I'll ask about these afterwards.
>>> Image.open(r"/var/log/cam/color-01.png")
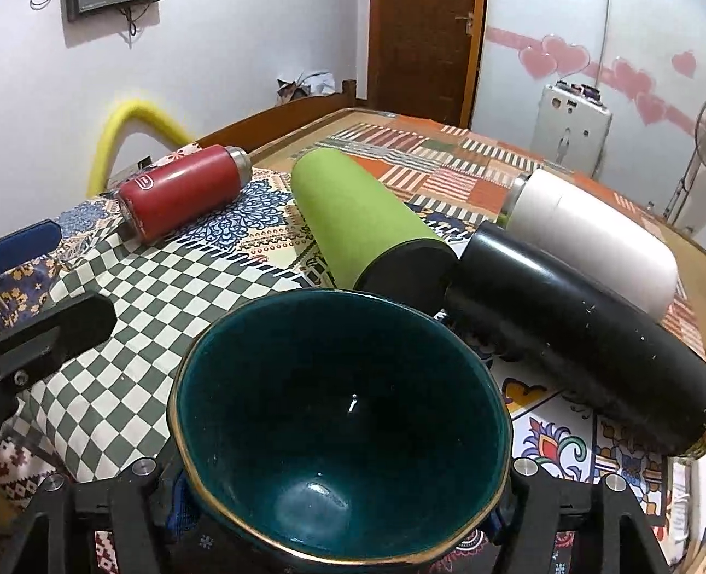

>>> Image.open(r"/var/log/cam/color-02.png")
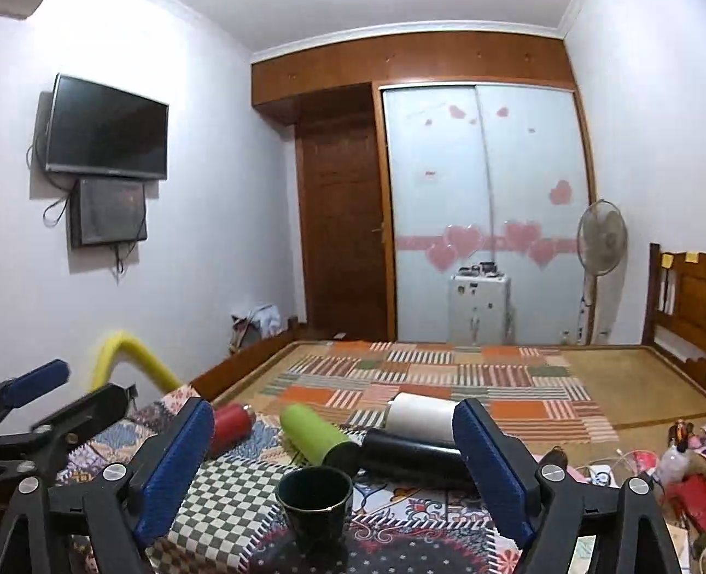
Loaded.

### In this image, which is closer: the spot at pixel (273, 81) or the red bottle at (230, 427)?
The red bottle at (230, 427).

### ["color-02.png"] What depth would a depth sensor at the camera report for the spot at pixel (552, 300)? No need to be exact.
2075 mm.

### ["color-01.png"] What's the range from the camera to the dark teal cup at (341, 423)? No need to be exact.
119 mm.

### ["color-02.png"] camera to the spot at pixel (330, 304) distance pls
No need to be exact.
3183 mm.

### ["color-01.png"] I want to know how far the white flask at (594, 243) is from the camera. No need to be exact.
171 mm.

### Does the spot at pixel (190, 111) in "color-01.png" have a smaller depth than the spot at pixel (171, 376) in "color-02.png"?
Yes.

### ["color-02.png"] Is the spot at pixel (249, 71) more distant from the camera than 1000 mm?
Yes.

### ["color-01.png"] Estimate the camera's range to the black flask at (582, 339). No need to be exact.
139 mm.

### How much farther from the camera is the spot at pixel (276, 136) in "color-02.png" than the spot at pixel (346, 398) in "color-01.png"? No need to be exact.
2749 mm.

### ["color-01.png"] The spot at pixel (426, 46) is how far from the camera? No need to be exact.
2073 mm.

